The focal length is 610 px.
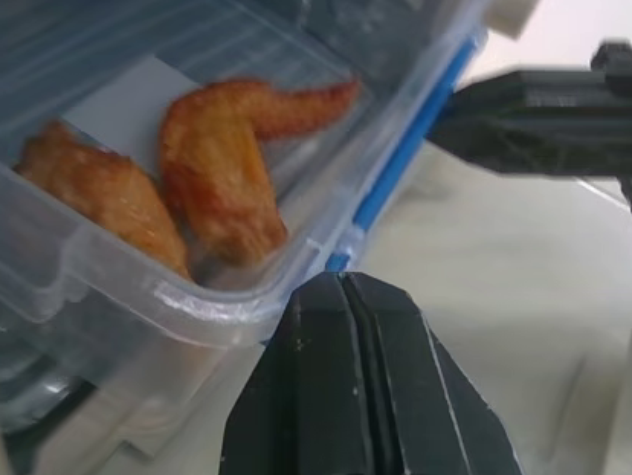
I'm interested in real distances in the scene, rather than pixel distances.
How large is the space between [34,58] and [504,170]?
163 mm

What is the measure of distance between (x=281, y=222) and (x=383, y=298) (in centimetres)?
10.0

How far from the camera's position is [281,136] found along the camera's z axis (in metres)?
0.206

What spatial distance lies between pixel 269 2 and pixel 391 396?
24.0 centimetres

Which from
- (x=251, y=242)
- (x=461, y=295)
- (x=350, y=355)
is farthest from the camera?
(x=461, y=295)

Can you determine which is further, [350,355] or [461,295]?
[461,295]

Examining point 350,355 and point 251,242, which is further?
point 251,242

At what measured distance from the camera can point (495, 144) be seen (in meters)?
0.205

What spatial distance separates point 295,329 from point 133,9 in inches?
7.82

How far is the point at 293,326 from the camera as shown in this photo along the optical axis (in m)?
0.074

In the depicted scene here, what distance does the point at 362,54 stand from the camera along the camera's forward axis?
263 mm

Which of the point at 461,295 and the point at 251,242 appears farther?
the point at 461,295

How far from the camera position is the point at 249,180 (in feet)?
0.572

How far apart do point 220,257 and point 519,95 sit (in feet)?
0.356

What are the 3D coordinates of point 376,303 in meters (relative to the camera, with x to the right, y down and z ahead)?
(0.008, 0.009, 0.078)

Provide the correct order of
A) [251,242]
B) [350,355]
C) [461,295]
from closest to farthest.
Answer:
[350,355]
[251,242]
[461,295]

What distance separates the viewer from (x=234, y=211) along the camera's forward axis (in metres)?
0.167

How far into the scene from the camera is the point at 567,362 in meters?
0.218

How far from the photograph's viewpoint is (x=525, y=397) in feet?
0.676

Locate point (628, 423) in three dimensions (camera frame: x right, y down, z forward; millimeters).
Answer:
(108, 64, 207)

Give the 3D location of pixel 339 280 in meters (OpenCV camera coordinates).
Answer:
(0.003, 0.006, 0.085)

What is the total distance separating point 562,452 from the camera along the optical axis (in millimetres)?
194

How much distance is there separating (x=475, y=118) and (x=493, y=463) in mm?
159
